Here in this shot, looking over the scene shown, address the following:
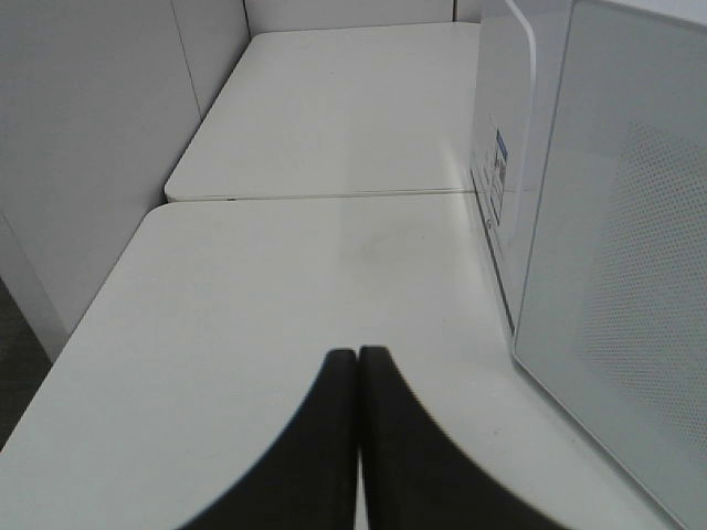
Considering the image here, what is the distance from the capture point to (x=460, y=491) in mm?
68

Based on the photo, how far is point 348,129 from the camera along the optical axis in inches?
28.37

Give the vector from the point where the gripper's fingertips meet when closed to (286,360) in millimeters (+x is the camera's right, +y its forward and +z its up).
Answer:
(-49, 295, -59)

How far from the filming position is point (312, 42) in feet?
3.322

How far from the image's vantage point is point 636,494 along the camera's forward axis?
1.046 feet

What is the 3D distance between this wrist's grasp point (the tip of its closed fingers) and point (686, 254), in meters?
0.184

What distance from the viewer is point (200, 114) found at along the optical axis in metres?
0.765

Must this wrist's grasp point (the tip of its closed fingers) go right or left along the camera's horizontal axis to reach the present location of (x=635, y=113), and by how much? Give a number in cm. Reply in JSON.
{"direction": "right", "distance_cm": 12.1}

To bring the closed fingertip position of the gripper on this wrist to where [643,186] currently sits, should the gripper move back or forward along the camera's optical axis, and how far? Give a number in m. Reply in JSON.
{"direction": "forward", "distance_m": 0.122}

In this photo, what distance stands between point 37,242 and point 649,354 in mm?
413

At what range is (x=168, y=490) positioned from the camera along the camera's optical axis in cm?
33.9

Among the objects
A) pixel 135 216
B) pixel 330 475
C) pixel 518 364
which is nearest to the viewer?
pixel 330 475

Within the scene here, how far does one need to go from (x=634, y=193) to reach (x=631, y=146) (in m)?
0.022

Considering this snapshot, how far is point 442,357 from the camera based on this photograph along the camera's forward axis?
40.8cm

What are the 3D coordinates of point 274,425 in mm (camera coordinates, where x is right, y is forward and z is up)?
(-52, 371, -125)

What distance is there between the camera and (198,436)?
0.369 metres

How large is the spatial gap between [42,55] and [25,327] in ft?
0.722

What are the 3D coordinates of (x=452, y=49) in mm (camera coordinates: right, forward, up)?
(171, 930, 326)

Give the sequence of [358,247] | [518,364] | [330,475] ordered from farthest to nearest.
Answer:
1. [358,247]
2. [518,364]
3. [330,475]

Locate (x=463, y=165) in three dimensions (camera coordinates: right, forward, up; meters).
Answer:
(0.129, 0.627, 0.087)

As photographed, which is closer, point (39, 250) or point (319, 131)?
point (39, 250)

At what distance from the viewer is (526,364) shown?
14.87 inches

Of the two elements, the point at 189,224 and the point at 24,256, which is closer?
the point at 24,256

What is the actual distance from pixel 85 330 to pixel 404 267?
27.6 cm

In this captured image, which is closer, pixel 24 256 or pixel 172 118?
pixel 24 256

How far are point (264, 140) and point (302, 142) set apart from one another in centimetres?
5.1

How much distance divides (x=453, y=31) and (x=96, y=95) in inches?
27.64
